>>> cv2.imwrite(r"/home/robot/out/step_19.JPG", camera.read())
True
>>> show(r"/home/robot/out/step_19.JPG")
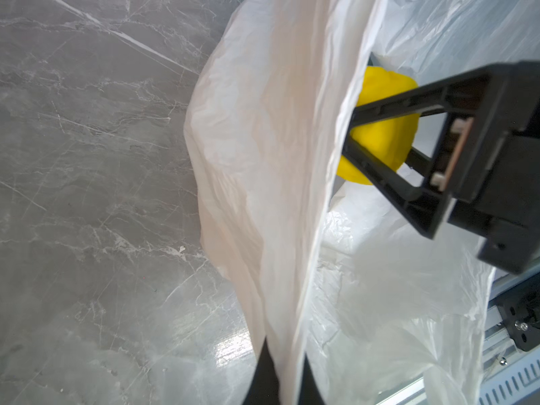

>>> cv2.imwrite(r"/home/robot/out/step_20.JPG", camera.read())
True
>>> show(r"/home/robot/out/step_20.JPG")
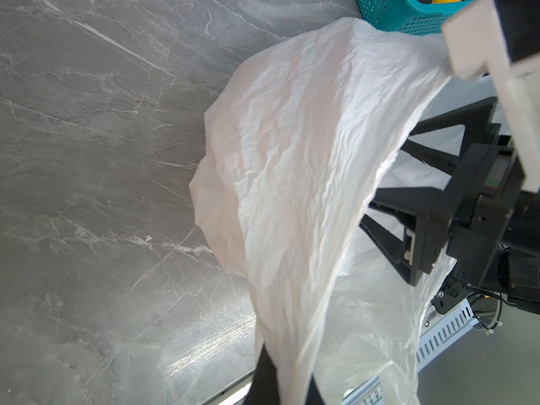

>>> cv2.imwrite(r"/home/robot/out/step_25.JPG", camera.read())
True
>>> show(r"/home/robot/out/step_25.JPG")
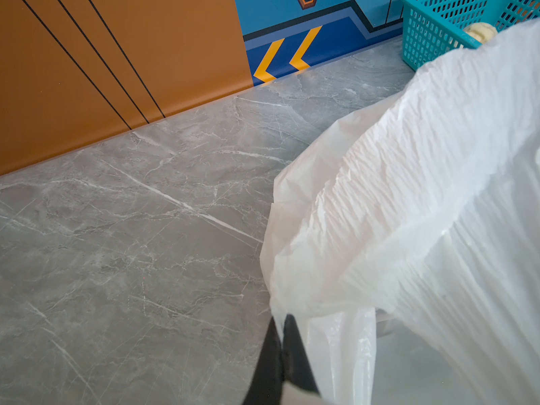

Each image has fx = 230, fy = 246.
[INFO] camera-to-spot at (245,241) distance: 0.32 m
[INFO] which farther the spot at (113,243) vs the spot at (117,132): the spot at (117,132)
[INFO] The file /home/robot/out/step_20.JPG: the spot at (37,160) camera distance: 0.28 m
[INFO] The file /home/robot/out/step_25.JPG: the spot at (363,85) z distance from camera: 0.43 m
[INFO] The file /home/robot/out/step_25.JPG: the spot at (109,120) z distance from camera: 0.47 m
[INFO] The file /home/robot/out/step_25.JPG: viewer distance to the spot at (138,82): 0.44 m
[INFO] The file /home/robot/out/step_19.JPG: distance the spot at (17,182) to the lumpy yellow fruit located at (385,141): 0.38 m
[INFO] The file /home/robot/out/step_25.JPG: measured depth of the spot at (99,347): 0.28 m
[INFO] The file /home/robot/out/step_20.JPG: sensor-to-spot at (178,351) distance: 0.28 m
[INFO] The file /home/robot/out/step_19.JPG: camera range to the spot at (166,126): 0.29 m
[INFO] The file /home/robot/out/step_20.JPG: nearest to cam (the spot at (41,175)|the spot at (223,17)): the spot at (41,175)
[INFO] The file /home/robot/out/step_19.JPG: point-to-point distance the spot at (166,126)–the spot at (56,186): 0.14 m
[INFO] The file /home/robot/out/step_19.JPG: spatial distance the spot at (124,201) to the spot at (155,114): 0.11 m
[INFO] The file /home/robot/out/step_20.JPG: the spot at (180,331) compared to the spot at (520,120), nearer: the spot at (520,120)
